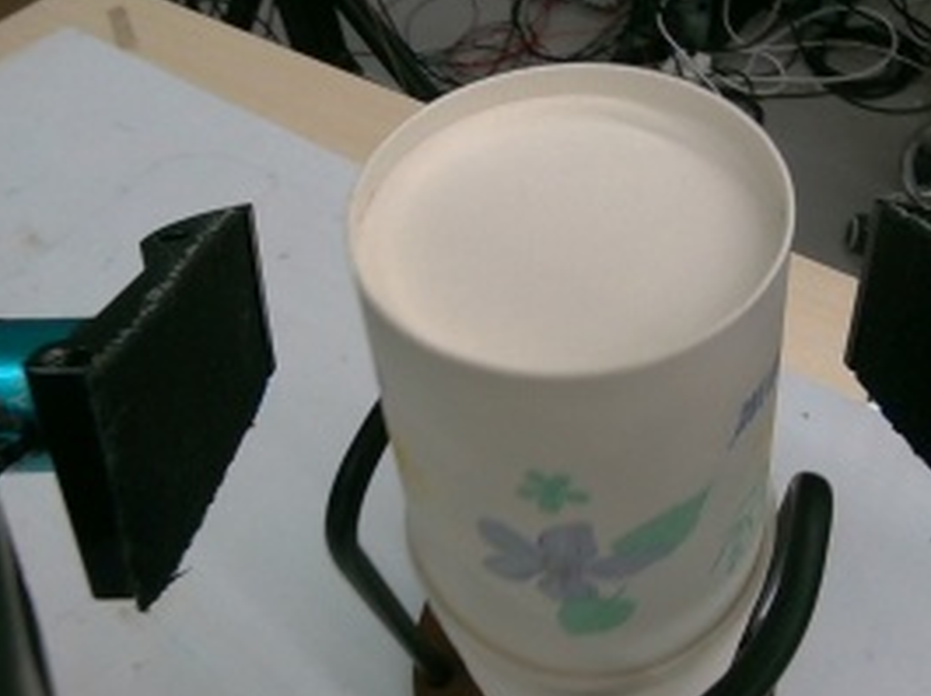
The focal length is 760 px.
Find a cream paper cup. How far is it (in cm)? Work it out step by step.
Position in the image: (575, 197)
Endpoints: (383, 388), (775, 388)
Span in pixels = 775 − 383 = 392 px
Physical span ≈ 5.0 cm
Distance from the camera = focal length × physical span ÷ span in pixels = 760 × 5.0 ÷ 392 = 9.7 cm
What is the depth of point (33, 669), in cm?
4.5
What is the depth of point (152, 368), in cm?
7.7
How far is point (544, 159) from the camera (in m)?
0.106
